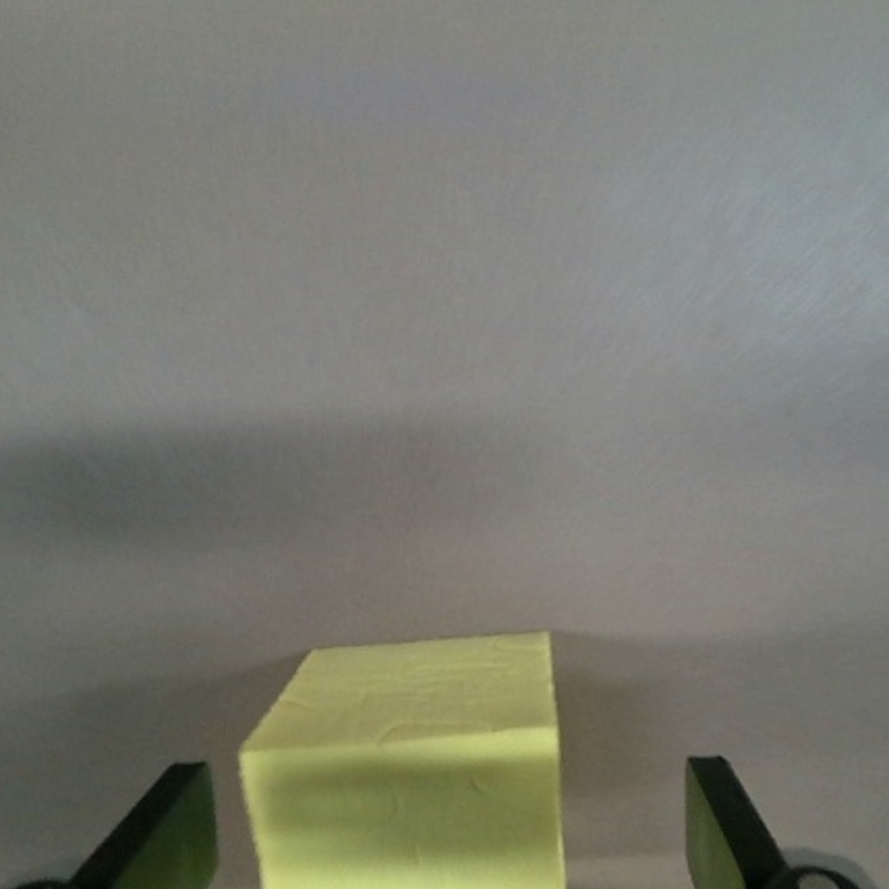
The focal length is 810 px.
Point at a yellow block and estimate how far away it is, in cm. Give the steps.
Position in the image: (403, 765)
Endpoints: (252, 819), (558, 802)
Apparent size = √((558 − 252)² + (819 − 802)²) = 306 px
Real size ≈ 6.1 cm
Depth = focal length × real size / apparent size = 810 × 6.1 / 306 = 16.1 cm
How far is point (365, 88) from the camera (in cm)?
19.9
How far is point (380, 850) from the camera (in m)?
0.159
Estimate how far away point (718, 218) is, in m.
0.203
